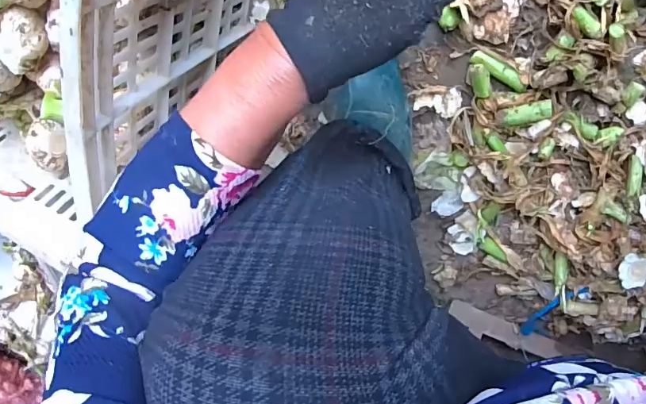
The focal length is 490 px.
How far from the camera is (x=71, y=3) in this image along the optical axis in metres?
0.217

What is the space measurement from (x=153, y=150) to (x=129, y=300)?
8.2 cm

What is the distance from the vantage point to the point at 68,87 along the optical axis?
24.8cm

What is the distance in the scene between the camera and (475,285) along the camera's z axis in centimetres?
62.0

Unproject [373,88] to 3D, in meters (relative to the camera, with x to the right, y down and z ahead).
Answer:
(0.046, -0.105, 0.441)

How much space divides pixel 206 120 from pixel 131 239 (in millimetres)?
77

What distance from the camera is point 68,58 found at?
237 millimetres

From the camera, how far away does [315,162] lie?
317mm

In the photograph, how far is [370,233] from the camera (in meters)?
0.253

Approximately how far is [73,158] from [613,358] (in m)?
0.737

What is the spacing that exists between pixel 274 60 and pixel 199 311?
4.92 inches

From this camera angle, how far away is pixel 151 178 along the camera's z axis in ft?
0.836

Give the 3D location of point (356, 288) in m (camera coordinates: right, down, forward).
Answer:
(0.014, 0.038, 0.215)

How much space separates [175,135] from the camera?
25.5 centimetres

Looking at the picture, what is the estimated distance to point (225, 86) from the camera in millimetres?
253

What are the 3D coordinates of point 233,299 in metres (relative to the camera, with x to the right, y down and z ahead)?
(-0.038, 0.041, 0.201)
